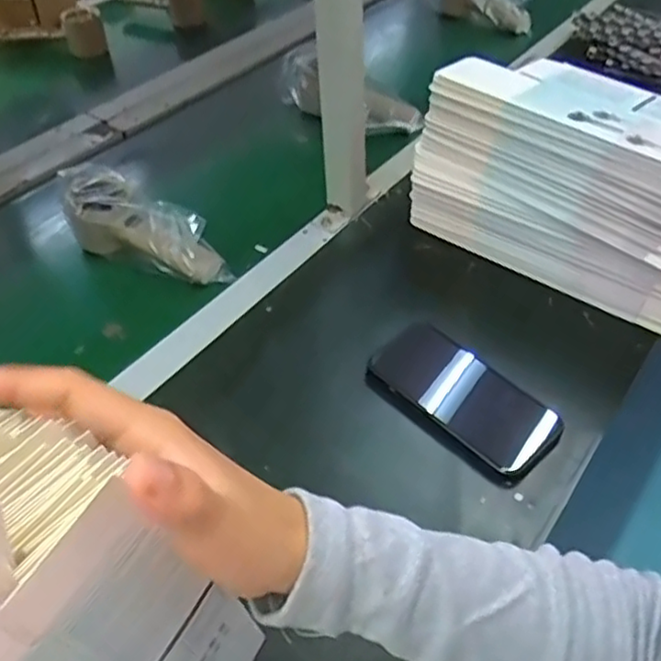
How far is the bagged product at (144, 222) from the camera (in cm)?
65.7
